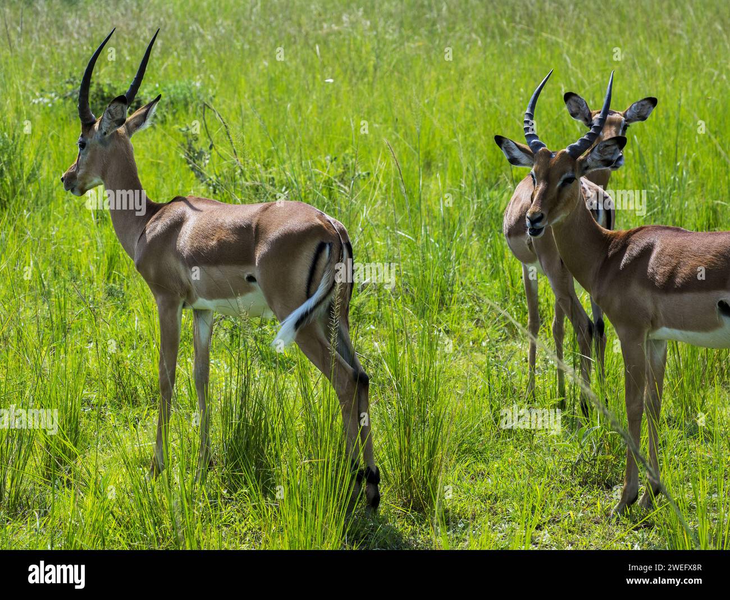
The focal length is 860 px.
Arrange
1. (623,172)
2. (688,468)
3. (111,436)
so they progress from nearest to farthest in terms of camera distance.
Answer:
(688,468), (111,436), (623,172)

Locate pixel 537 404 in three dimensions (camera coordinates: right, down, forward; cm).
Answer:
(96, 58, 482)

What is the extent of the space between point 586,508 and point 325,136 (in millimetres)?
5025

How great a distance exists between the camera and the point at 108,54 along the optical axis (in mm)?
10211

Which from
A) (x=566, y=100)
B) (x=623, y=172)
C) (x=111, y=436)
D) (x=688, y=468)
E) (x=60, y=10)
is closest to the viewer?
(x=688, y=468)

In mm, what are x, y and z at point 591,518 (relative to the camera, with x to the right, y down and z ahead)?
(1039, 1000, 3967)

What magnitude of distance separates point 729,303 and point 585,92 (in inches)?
229

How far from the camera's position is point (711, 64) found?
9906mm

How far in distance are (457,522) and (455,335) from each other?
6.88 feet

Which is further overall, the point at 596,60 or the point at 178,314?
the point at 596,60

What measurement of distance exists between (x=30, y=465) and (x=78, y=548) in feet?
3.10

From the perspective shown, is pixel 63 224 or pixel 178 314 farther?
pixel 63 224

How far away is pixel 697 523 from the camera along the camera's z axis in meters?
3.73

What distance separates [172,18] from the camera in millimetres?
12203

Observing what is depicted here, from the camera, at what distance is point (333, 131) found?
27.4 ft

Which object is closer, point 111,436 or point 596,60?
point 111,436

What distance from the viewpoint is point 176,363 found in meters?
4.55

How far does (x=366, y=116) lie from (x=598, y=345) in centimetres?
449

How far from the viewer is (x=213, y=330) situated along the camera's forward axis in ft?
18.7

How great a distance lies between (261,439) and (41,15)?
9565 mm

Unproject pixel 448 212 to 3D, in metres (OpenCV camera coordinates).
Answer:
(0.66, -0.69, 6.77)

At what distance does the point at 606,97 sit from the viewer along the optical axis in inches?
168

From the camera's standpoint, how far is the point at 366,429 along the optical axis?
3918 millimetres
